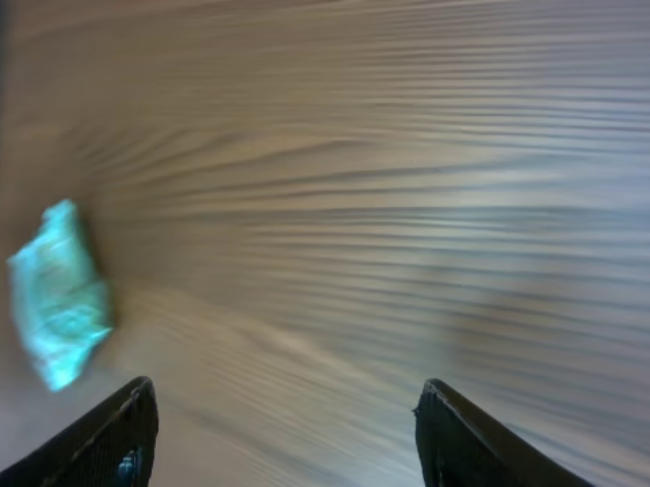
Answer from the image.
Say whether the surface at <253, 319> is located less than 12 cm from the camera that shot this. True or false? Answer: false
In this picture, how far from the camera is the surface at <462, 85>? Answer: 0.232 m
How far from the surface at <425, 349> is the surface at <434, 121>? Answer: 0.121 m
